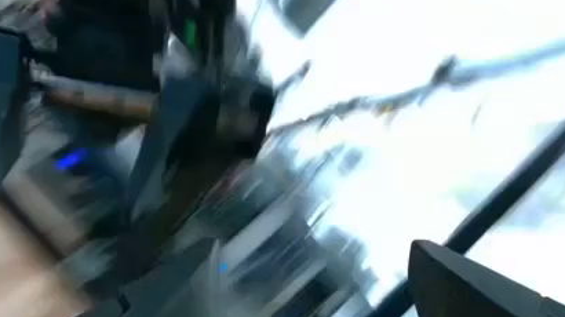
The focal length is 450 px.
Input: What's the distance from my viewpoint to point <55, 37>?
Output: 211 mm
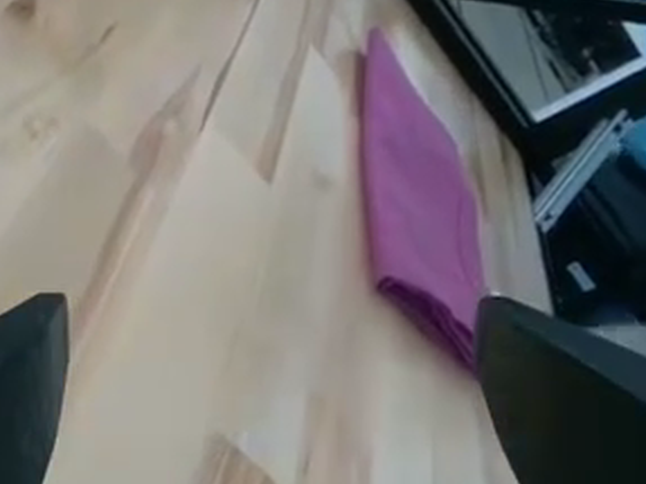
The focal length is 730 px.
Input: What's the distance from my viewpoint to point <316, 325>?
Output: 288 mm
